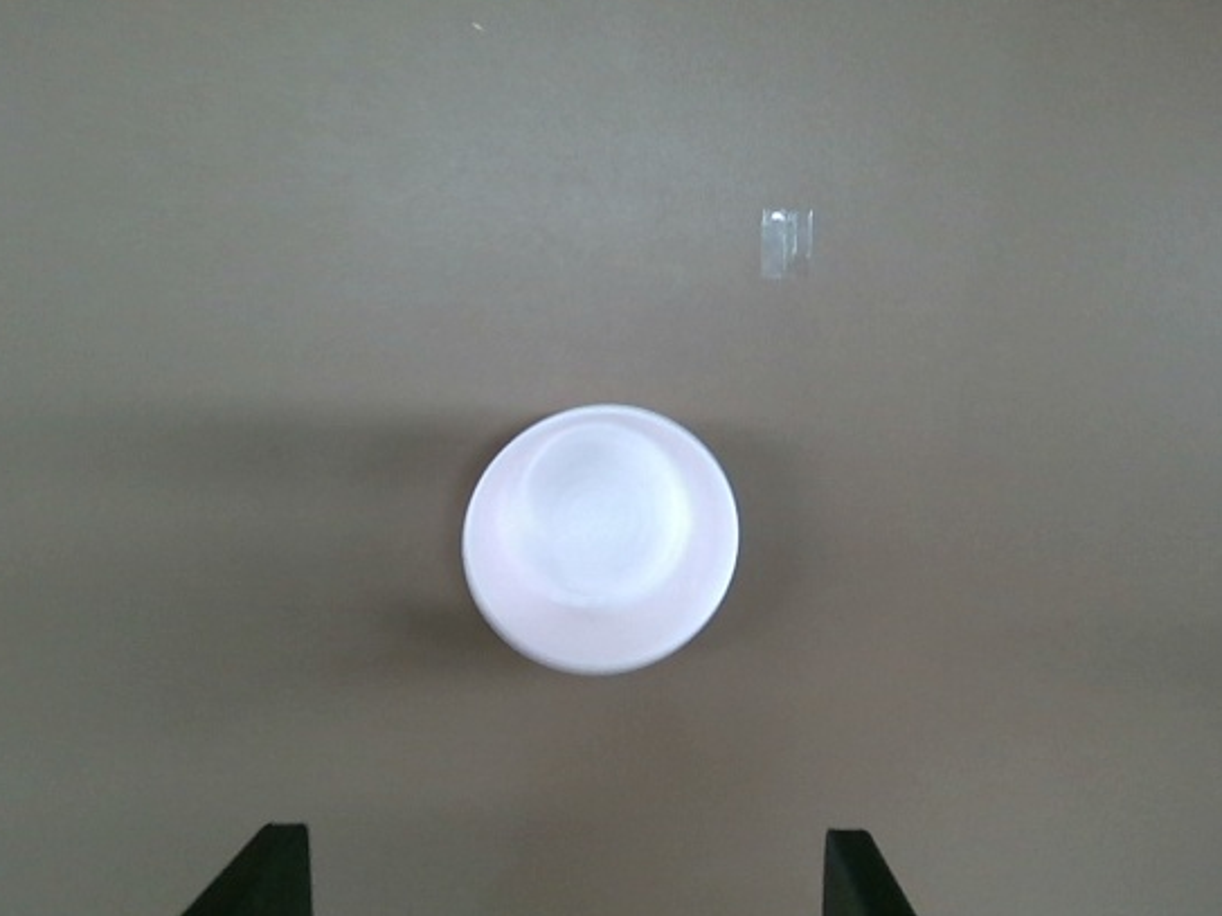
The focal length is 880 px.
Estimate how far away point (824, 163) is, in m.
0.39
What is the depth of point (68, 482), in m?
0.38
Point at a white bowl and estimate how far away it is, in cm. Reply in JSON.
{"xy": [601, 523], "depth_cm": 41.1}
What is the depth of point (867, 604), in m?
0.44
